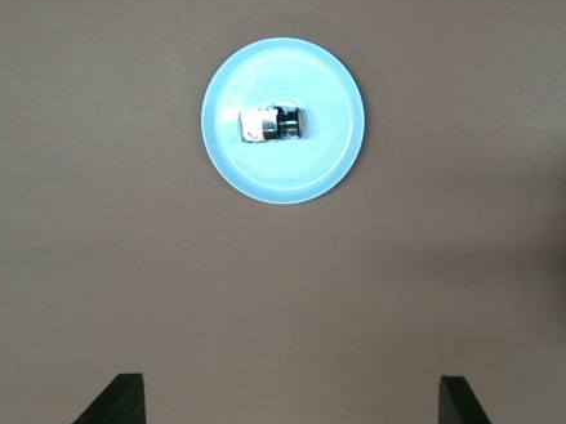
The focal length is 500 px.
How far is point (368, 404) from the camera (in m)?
0.63
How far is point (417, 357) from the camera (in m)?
0.61
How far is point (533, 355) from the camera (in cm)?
60.3
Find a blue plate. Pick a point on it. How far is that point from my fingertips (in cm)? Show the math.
Where the fingertips would meet: at (292, 403), depth: about 16.4 cm
Blue plate: at (284, 70), depth: about 56.5 cm
Forward = object depth - fingertip depth = 56.5 - 16.4 = 40.1 cm
Right of the fingertips: about -3.4 cm
Down from the fingertips: about -22.5 cm
Total distance = sqrt(forward^2 + right^2 + down^2) = sqrt(40.1^2 + (-3.4)^2 + (-22.5)^2) = 46.1 cm
